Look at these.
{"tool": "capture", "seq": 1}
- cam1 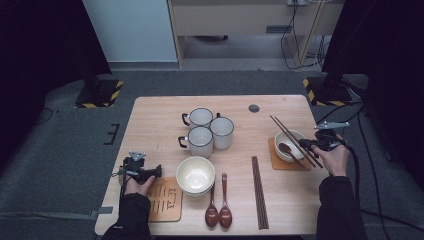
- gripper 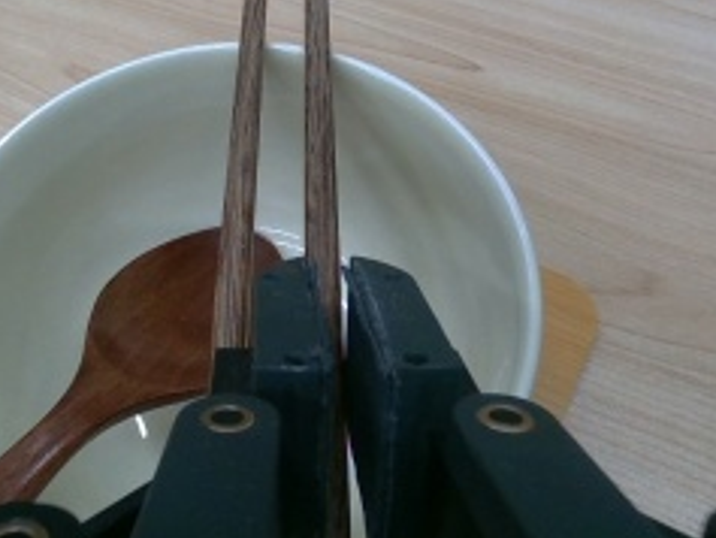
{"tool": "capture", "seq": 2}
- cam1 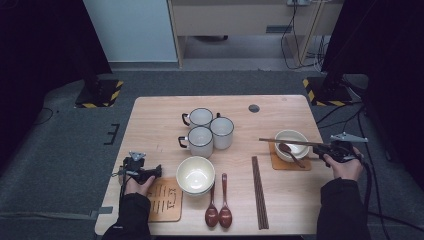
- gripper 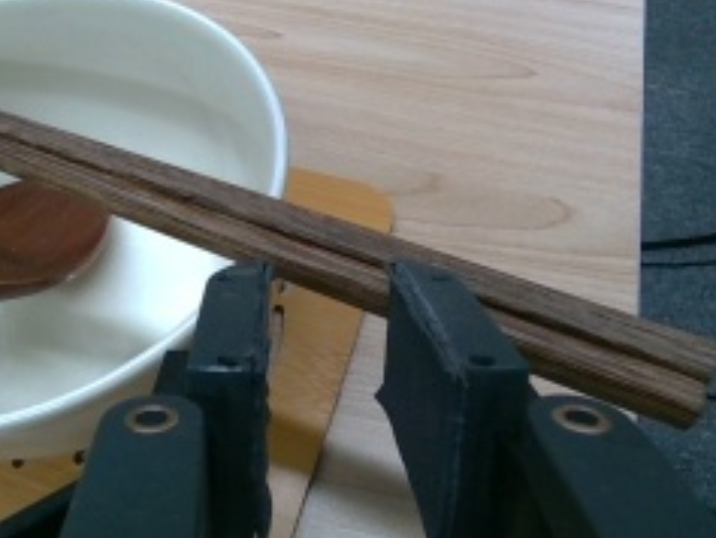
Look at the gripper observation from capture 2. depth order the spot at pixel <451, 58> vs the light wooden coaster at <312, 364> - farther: spot at pixel <451, 58>
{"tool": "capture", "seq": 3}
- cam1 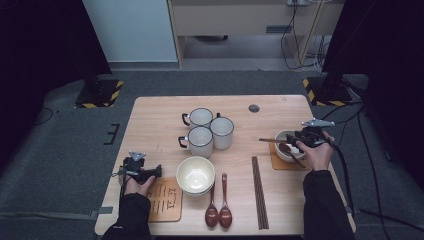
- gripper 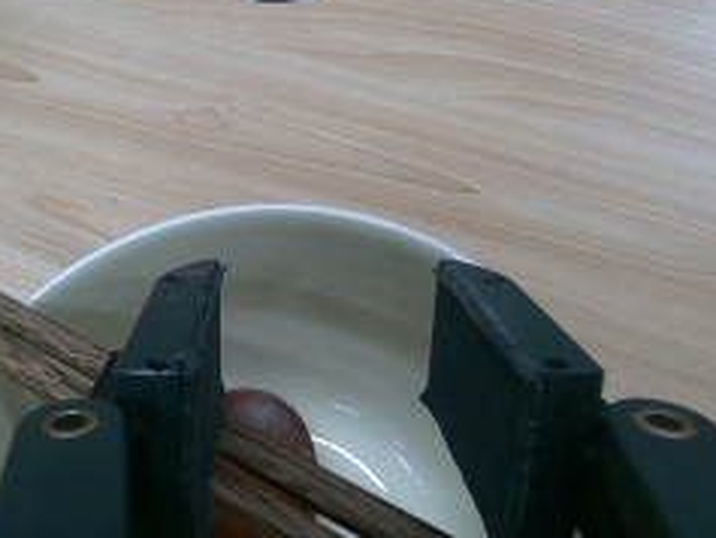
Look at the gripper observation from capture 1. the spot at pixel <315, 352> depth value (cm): 8.1
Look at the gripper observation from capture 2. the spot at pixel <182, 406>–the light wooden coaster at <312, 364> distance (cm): 11.4
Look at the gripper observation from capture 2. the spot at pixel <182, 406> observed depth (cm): 7.0
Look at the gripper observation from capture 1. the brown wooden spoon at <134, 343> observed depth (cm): 14.0
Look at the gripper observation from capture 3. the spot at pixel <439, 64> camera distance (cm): 26.8
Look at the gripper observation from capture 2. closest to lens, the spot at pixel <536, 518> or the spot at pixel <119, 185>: spot at pixel <536, 518>
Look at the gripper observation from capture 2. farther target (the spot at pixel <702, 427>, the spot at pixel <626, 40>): spot at pixel <702, 427>
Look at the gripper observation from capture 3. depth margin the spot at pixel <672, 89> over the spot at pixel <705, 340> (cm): 6.1
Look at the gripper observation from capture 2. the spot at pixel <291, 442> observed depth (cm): 17.1
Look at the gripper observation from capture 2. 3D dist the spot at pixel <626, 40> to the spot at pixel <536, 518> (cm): 24.1
